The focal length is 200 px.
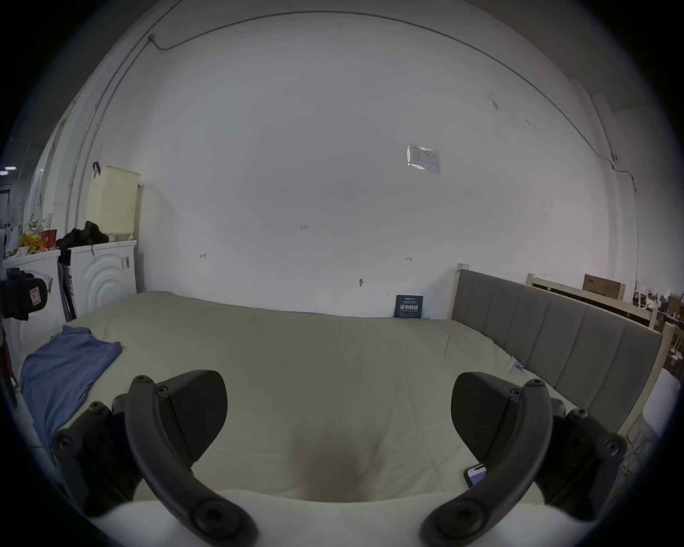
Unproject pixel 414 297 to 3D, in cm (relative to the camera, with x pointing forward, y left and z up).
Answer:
(116.3, -43.2, -14.0)

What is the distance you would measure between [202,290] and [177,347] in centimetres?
67.1

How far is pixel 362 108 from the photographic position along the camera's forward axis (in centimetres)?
97.2

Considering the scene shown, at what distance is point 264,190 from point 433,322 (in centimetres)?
119.1

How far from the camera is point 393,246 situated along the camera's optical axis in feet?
3.654

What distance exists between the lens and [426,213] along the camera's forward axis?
1.094m

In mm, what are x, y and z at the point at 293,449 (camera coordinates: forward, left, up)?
(287, 93, -340)

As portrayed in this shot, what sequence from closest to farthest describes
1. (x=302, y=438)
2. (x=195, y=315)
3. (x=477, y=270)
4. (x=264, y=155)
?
(x=302, y=438) → (x=195, y=315) → (x=264, y=155) → (x=477, y=270)

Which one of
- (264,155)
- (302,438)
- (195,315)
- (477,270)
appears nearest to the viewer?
(302,438)

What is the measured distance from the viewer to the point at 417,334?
34.05 inches

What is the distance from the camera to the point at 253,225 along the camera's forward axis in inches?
41.56

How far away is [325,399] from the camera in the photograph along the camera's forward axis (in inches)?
17.62

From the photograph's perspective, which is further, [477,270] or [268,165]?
[477,270]

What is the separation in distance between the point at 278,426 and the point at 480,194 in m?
1.560

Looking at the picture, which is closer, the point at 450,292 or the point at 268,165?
the point at 268,165

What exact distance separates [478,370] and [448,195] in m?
1.002

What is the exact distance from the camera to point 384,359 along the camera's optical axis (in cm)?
65.2

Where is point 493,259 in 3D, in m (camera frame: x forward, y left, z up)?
(1.156, -1.060, 0.104)

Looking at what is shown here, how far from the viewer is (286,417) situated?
37.0 cm

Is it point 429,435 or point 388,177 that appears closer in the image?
point 429,435

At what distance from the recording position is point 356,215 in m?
1.079

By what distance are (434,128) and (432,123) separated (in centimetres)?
3.7

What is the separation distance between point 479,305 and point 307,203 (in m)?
1.041
